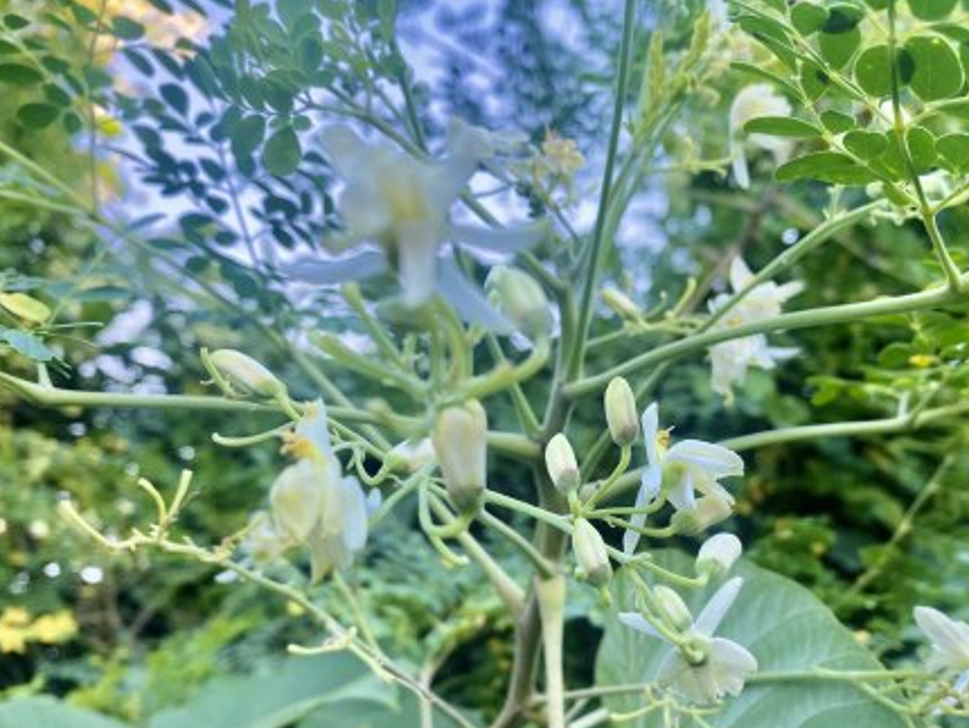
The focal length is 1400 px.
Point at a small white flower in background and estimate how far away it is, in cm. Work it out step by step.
Position in the image: (318, 499)
Edge pixels: (307, 409), (332, 571)
Size in the image = √((332 − 307)² + (571 − 409)²) = 164 px
True size ≈ 2.4 cm
Distance from the camera = focal length × true size ÷ size in the image = 1400 × 2.4 ÷ 164 = 20.5 cm
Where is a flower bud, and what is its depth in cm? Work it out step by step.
Position in the image: (463, 451)
Edge pixels: (460, 404), (465, 510)
Size in the image = √((465 − 460)² + (510 − 404)²) = 106 px
True size ≈ 1.5 cm
Distance from the camera = focal length × true size ÷ size in the image = 1400 × 1.5 ÷ 106 = 19.8 cm
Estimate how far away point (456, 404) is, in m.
0.193
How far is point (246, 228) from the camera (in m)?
0.330
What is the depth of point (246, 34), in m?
0.278
